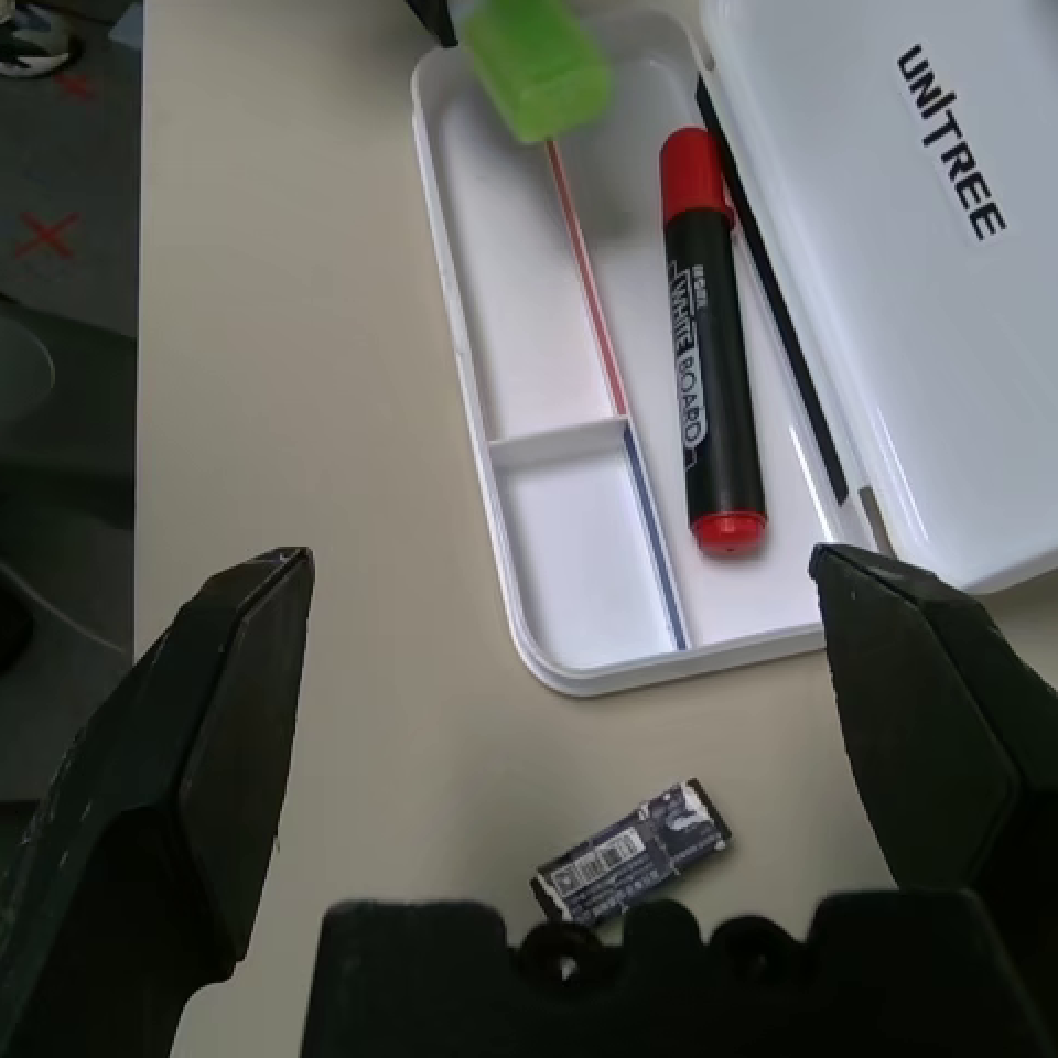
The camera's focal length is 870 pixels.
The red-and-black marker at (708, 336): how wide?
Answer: 16mm
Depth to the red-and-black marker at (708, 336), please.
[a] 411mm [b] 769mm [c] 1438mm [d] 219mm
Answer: [d] 219mm
